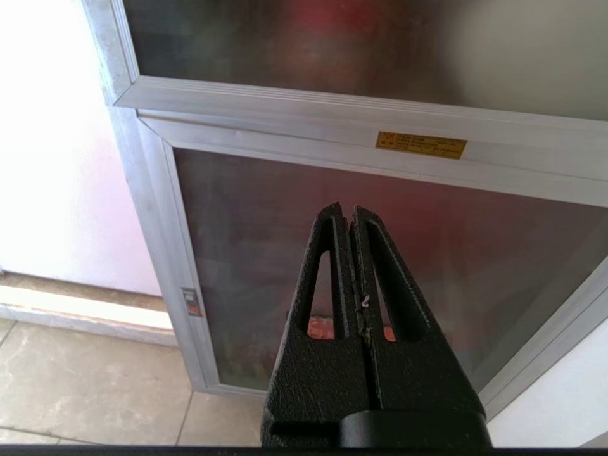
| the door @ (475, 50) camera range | 35.1 centimeters. |
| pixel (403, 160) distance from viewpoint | 43.5 centimeters. |
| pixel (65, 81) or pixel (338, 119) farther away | Pixel (65, 81). |
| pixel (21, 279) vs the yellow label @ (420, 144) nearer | The yellow label @ (420, 144). |
